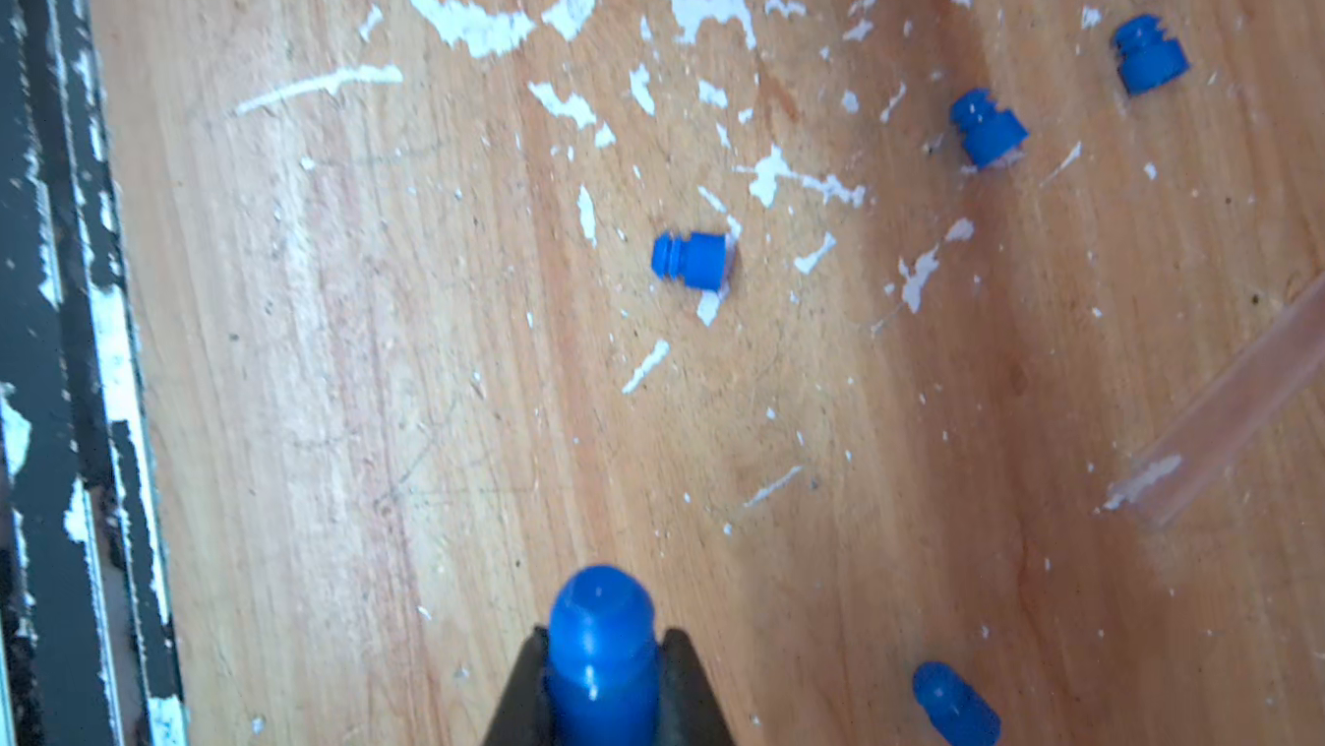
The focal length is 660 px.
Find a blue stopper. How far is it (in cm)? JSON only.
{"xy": [604, 652], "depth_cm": 8.1}
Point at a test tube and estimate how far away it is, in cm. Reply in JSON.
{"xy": [1267, 373], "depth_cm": 20.7}
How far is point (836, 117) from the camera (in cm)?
21.0
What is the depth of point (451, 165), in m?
0.203
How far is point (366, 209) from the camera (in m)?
0.201
